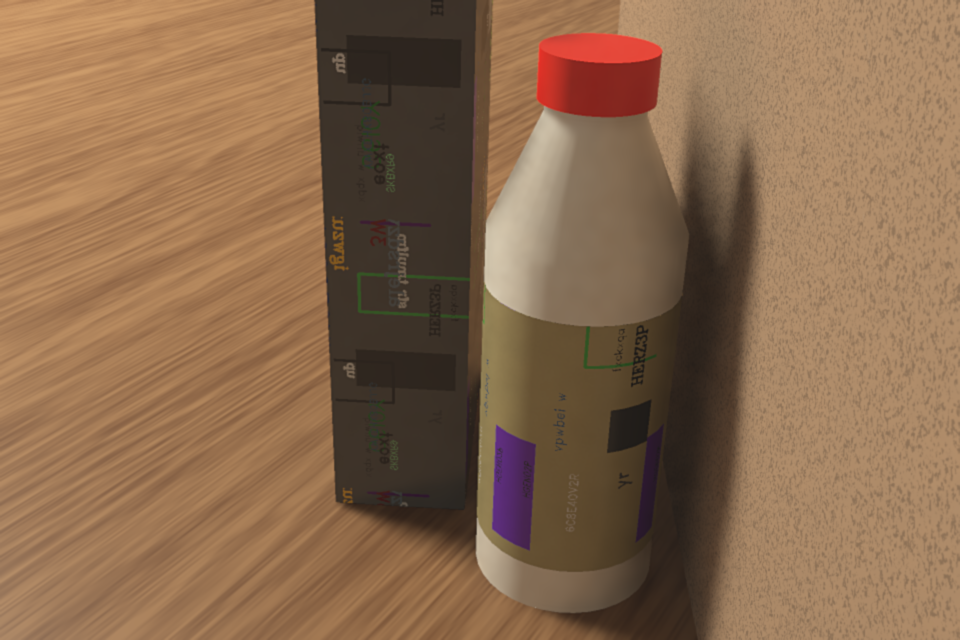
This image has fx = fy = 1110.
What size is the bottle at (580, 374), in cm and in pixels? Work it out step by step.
Real size: about 16.1 cm
Opposite edges: (569, 612), (596, 33)
Apparent size = sqrt((596 - 569)^2 + (612 - 33)^2) = 580 px
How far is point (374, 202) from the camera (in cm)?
31.2
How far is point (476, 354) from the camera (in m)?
0.386
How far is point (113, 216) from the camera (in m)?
0.573
